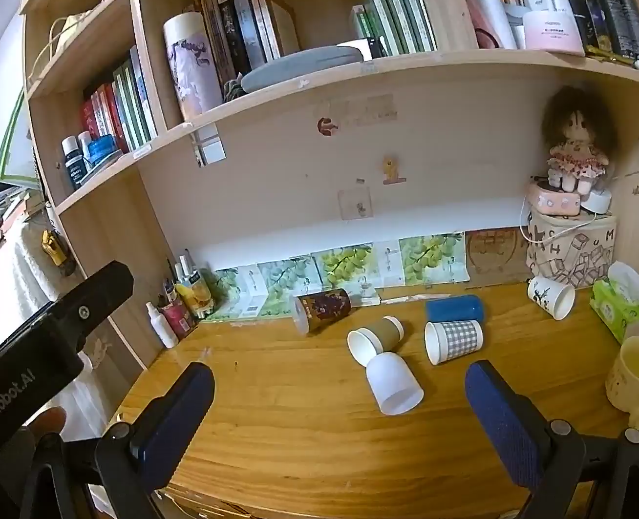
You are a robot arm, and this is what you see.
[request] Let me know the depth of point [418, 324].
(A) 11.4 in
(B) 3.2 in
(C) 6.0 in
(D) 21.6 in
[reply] (D)
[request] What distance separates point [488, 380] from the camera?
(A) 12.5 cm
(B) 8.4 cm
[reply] (B)
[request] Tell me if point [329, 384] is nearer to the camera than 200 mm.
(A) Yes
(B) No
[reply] (B)
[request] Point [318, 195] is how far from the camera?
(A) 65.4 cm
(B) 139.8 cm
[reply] (A)
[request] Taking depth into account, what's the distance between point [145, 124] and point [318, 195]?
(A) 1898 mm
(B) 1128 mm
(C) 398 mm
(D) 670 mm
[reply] (C)
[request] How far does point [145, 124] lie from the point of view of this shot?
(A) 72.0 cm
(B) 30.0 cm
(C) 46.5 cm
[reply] (C)
